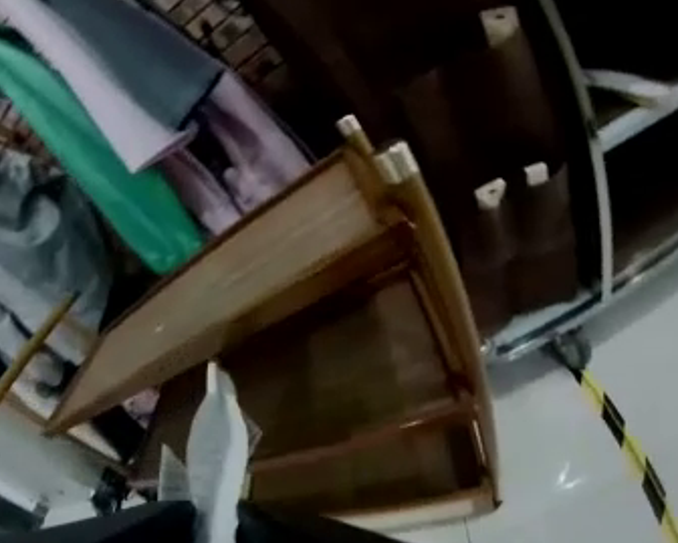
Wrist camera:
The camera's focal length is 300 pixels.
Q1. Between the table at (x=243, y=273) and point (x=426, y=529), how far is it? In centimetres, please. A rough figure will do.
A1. approximately 65 centimetres

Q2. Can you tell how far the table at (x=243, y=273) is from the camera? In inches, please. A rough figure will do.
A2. approximately 13 inches

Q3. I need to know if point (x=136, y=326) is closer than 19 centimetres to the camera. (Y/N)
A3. N

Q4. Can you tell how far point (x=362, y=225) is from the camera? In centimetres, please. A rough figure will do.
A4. approximately 27 centimetres

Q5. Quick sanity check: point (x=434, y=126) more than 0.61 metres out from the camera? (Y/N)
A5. N

